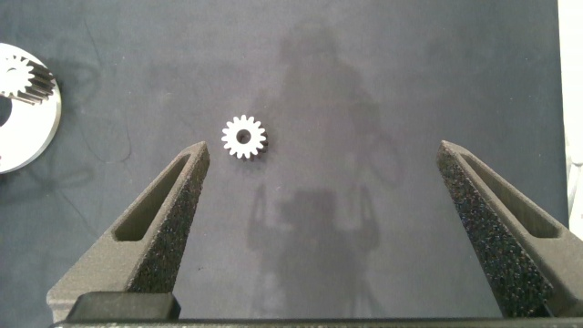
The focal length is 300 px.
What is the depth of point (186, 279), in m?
0.30
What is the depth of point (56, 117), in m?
0.30
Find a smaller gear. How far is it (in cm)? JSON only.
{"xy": [246, 137], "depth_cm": 29.9}
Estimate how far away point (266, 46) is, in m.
0.32
